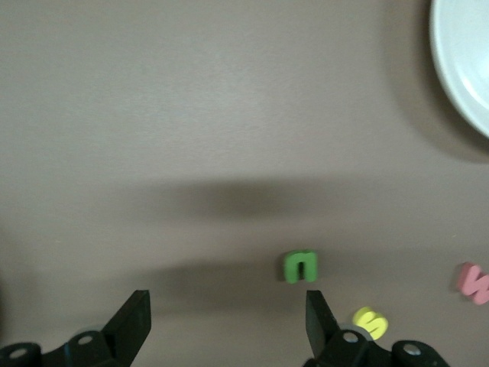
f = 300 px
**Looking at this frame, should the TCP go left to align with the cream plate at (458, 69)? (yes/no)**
no

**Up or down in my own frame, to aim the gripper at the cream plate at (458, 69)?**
Move the gripper up.

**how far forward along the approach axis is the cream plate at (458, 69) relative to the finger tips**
Something like 64 mm.

